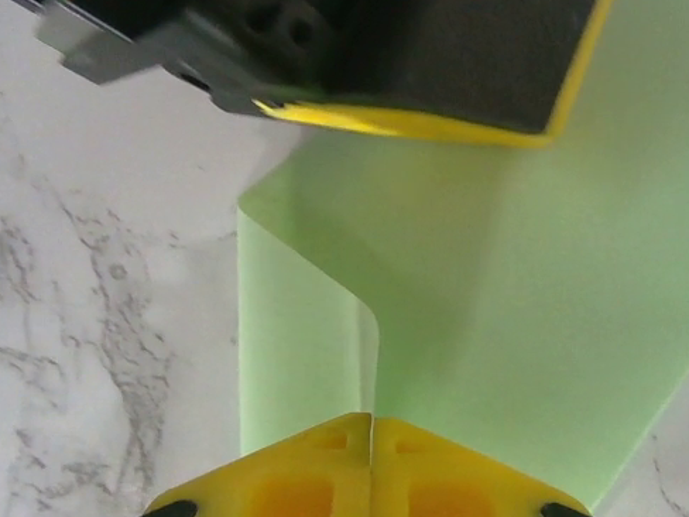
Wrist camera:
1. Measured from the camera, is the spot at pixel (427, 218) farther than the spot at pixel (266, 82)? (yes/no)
Yes
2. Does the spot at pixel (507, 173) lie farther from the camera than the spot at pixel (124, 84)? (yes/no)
No
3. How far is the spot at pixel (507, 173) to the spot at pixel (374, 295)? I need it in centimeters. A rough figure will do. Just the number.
4
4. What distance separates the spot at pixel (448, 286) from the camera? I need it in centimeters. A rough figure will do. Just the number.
12
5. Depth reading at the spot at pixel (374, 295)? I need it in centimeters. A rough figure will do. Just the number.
12
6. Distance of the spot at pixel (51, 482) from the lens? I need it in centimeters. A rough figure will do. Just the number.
13
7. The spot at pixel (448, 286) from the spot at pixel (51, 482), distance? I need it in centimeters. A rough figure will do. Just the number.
10
